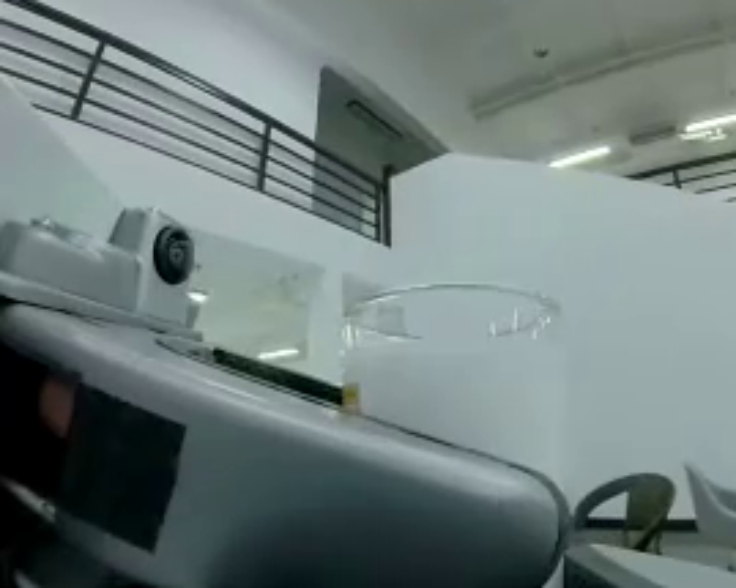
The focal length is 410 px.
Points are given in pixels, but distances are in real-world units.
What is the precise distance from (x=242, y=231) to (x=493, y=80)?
15.921 feet

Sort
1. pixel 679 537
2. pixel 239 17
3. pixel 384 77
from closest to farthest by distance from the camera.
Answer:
pixel 679 537, pixel 239 17, pixel 384 77

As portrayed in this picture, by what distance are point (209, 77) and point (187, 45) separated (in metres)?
0.344

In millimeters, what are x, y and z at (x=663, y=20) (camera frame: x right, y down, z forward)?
(3771, -3919, 4264)

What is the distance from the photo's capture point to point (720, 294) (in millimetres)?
2289

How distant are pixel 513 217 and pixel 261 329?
7.655ft

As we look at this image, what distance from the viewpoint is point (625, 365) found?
2.640 metres

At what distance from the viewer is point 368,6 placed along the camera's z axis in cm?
465.6

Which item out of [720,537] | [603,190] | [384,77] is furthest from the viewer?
[384,77]

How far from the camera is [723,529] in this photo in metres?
0.907

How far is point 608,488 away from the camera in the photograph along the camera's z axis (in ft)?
5.680

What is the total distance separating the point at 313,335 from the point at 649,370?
8.812 feet

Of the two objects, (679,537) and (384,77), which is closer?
(679,537)

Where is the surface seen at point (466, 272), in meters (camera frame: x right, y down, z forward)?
(0.881, -0.207, 3.672)

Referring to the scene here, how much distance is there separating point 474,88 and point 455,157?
116.94 inches

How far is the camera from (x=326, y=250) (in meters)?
3.752

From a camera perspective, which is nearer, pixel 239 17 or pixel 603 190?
pixel 603 190

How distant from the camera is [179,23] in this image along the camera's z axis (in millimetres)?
3249

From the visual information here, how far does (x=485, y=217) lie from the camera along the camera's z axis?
364.1cm

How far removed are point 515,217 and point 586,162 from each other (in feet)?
15.663

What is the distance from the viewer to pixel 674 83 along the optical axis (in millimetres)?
5051

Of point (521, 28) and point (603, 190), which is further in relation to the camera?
point (521, 28)

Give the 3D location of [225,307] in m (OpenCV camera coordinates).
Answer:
(-1.094, 0.093, 3.192)
